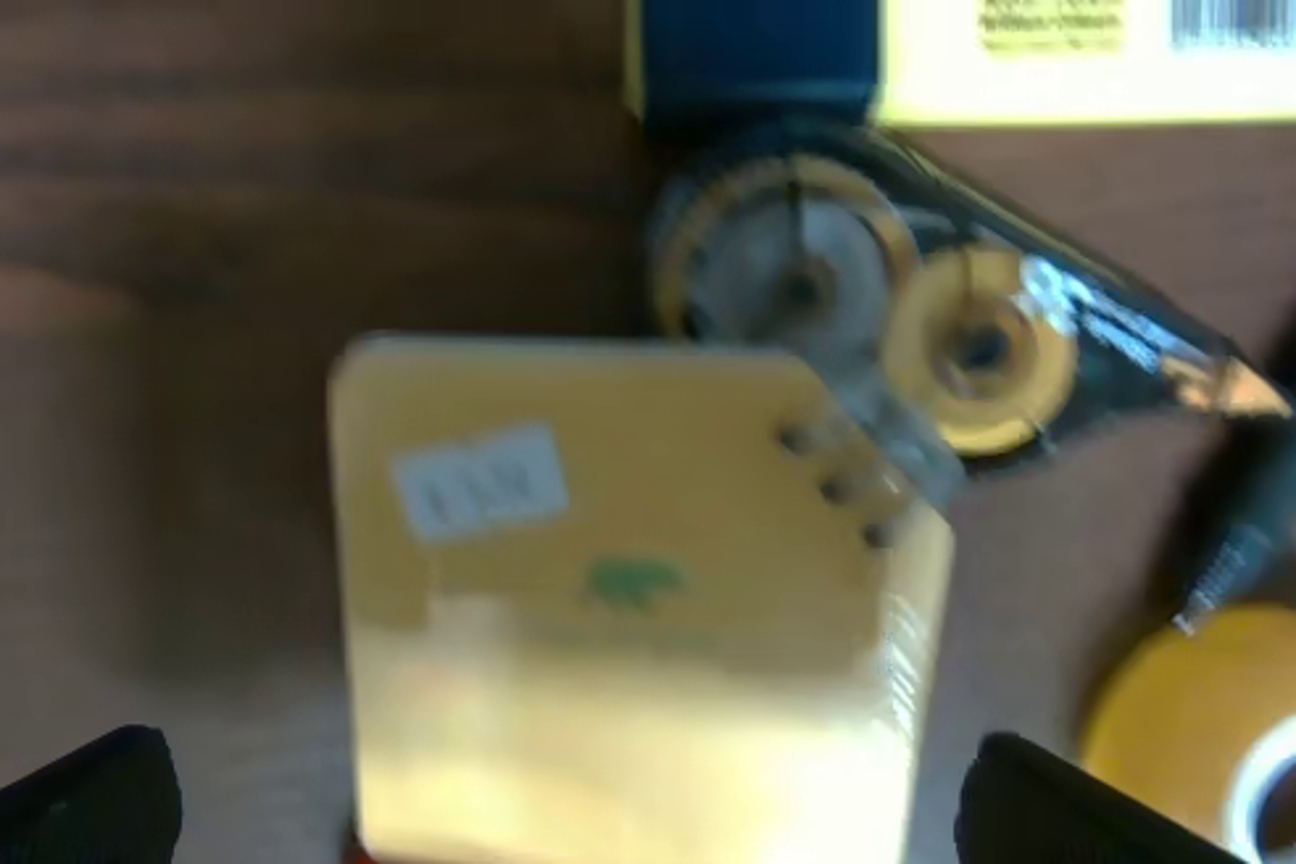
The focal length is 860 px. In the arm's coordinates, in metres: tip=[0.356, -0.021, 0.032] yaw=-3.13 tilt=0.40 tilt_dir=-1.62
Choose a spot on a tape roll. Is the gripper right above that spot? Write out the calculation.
Tape roll: at (1231, 702)
Where the gripper would land: (553, 712)
Error right in the image ≈ 0.098 m
Error up in the image ≈ 0.000 m
Image right, in the arm's axes = (cos(yaw), sin(yaw)) = (cos(-3.13), sin(-3.13)) = (-1.000, -0.012)
Image up, in the arm's axes = (-sin(yaw), cos(yaw)) = (0.012, -1.000)
Move = error right × image right + error up × image up = 0.098 × (-1.000, -0.012) + 0.000 × (0.012, -1.000) = (-0.098, -0.001) m
New position = tip + move = (0.356, -0.021) + (-0.098, -0.001) = (0.258, -0.022) m
Length of the move = √((-0.098)² + (-0.001)²) = 0.098 m
Lined up (within 0.02 m)? 0.098 ≥ 0.02, so no
